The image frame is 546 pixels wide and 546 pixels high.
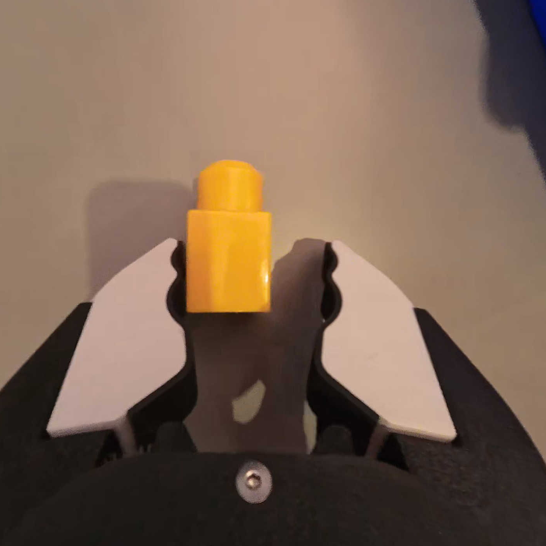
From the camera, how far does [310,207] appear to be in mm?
152

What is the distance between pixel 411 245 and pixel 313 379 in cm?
11.0

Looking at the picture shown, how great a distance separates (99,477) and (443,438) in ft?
0.201

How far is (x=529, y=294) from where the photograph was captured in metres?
0.171

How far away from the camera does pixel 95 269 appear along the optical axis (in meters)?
0.139

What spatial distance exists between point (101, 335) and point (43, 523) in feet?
0.133

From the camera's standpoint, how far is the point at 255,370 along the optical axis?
15.3 cm

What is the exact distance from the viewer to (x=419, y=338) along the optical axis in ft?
0.276

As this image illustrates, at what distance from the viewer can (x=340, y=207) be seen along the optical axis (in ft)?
0.505

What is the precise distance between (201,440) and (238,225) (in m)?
0.106

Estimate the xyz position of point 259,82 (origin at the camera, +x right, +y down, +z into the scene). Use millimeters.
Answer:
(-7, -90, 144)

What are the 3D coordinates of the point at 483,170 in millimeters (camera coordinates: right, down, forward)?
(106, -53, 163)

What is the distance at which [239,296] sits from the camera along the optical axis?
0.116m

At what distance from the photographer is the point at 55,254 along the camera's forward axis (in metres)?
0.136

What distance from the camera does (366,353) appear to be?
0.079 meters

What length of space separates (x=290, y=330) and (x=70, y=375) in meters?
0.101

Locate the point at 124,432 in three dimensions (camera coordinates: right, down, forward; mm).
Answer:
(-29, 31, 61)

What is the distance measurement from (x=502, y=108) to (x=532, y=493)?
176 mm
